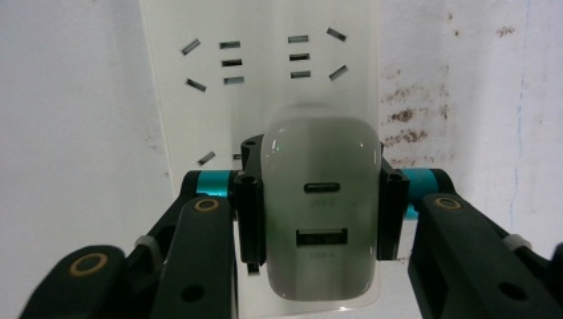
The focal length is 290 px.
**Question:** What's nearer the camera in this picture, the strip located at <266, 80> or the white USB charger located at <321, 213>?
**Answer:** the white USB charger

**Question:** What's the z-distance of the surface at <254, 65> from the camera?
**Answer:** 4.2 inches

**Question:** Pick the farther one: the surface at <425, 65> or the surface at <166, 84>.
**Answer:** the surface at <425, 65>

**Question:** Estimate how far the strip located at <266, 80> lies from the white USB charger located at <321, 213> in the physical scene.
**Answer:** 2.2 inches

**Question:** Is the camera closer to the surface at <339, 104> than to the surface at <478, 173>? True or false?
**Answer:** true

